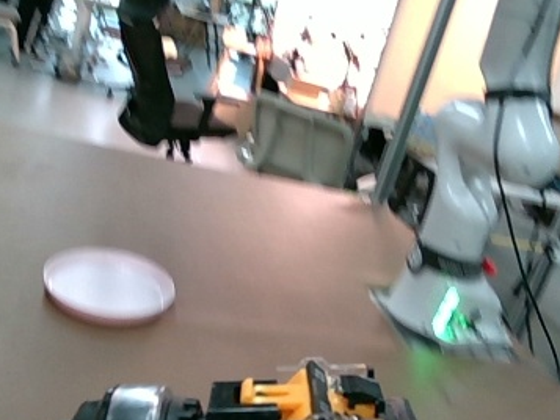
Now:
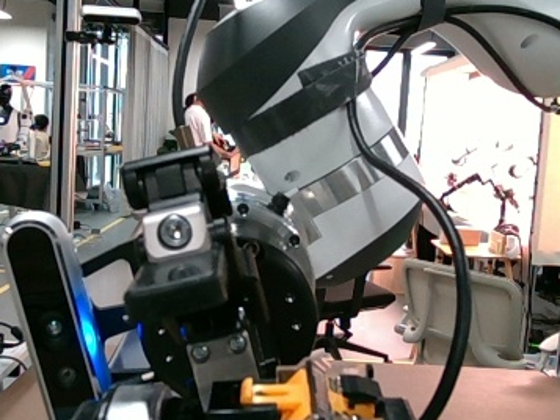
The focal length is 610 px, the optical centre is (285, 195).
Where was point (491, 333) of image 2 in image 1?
[321, 168]
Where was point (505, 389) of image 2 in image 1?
[329, 204]
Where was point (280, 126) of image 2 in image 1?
moved
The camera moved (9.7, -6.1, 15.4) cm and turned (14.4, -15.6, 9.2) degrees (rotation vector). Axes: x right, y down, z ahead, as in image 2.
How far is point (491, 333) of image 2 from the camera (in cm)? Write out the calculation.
Match in image 1: (321, 168)
Lens distortion: small
With the camera's turn undone = (321, 168) rotated by (-14.4, 15.6, -9.2) degrees = (505, 306)
Parallax in y = 306 - 333 = -27 px
Pixels from centre = 306 - 195 = 111 px
Depth = (focal length × move down - pixels from centre × move ahead) / parallax = (610 × (-6.1) - 111 × 15.4) / (-27) = (-3721 - 1709.4) / (-27) = -5430.4 / (-27) = 201.1 cm
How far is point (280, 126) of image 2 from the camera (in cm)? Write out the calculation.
Match in image 1: it moved, so can't triangulate
Depth ≈ 38.5 cm
